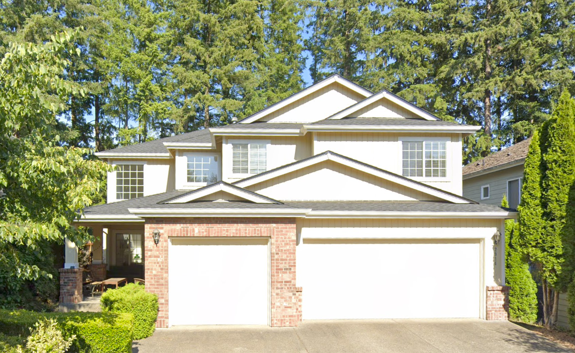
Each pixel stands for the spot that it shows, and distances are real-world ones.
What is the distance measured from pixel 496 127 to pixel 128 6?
1120 inches

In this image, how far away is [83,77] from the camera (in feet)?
115

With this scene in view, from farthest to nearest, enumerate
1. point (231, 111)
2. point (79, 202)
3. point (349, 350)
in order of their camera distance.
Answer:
point (231, 111), point (349, 350), point (79, 202)

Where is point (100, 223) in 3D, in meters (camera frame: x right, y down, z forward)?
(-6.47, 1.63, 16.70)

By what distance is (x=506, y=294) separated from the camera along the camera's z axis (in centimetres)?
1359

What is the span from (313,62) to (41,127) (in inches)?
1441

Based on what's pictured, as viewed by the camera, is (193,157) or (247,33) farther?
(247,33)

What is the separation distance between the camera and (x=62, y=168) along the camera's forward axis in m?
6.14

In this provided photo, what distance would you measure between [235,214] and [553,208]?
813cm

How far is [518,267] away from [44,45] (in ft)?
41.8

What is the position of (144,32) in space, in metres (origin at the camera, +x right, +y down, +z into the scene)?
(-9.74, -9.77, 32.80)

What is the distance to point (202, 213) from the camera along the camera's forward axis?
40.9 feet

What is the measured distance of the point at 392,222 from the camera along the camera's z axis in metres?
13.7

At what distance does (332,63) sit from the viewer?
37153 mm

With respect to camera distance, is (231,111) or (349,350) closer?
(349,350)

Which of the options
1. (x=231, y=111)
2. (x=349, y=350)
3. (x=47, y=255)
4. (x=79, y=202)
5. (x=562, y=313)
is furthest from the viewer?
(x=231, y=111)

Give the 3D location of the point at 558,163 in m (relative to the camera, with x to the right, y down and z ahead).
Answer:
(6.87, -0.33, 12.26)

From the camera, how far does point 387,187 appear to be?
1511 centimetres

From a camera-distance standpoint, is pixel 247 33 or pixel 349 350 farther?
pixel 247 33

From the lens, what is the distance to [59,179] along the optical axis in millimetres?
6533

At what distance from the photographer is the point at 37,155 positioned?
20.5 feet

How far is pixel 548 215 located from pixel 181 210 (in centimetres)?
947

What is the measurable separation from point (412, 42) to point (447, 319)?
27.6 m
